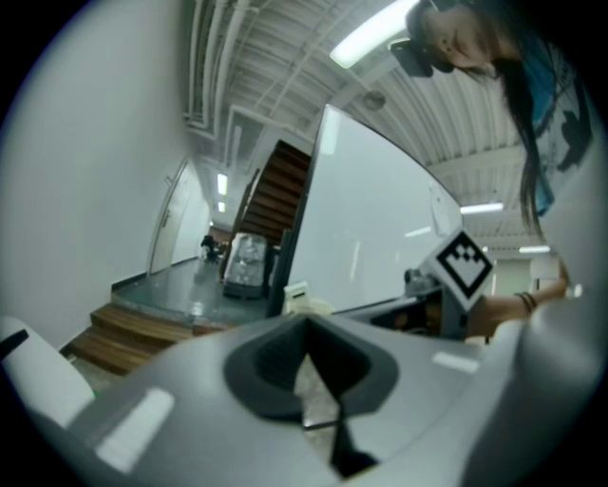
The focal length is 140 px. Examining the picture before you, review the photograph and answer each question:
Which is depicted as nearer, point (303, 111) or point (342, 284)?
point (342, 284)

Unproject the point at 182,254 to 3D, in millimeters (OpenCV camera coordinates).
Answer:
(-3171, 299, 3040)

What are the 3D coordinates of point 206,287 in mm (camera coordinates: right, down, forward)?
(-1731, 785, 2160)

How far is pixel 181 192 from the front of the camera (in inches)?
83.17

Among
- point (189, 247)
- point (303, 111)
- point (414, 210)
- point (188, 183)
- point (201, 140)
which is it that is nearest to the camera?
point (414, 210)

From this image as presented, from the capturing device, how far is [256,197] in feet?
8.637

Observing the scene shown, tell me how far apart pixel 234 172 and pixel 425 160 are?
3.651 m

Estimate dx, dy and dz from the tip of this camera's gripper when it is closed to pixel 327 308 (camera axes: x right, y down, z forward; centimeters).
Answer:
(4.8, 11.8, 24.1)

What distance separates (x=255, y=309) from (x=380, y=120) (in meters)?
3.042

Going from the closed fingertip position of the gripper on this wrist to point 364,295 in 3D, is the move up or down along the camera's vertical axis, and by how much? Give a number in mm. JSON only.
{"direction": "down", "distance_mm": 116}

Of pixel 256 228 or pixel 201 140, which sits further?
pixel 256 228

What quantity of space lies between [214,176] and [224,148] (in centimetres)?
130.0

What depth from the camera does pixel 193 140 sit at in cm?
172.6

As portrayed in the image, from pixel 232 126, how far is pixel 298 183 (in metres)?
1.469

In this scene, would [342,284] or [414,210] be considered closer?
[342,284]

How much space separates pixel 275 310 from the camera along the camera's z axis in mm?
335

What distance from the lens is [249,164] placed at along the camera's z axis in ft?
8.107

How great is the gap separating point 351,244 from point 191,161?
10.285ft

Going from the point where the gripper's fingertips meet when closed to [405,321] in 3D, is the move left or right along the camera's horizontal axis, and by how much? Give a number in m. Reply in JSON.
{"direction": "right", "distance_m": 0.093}

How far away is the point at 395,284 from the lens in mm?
472

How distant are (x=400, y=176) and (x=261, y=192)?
8.313 ft

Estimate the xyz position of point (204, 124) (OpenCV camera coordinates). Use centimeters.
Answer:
(-137.5, -162.2, 137.4)

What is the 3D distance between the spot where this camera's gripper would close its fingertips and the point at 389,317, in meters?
0.081

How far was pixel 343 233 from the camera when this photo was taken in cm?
42.6

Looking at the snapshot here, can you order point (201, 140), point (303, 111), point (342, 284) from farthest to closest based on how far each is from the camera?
point (201, 140)
point (303, 111)
point (342, 284)

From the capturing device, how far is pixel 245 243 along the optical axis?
2389 mm

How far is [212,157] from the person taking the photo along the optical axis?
7.620 ft
